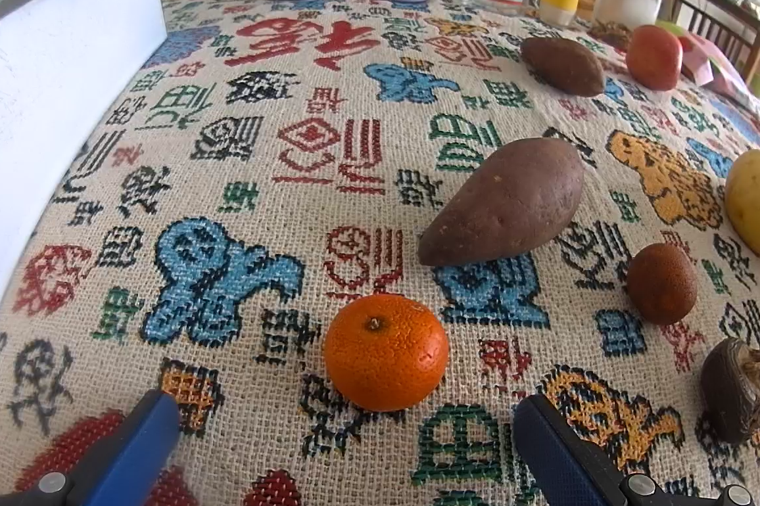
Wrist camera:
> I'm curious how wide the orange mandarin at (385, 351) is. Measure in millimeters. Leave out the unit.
33
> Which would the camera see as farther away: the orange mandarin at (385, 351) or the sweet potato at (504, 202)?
sweet potato
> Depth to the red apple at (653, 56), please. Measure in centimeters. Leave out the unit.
24.8
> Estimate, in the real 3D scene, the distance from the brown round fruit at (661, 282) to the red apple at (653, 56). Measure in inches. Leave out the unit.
11.8
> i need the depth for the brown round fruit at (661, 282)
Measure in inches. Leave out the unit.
4.5
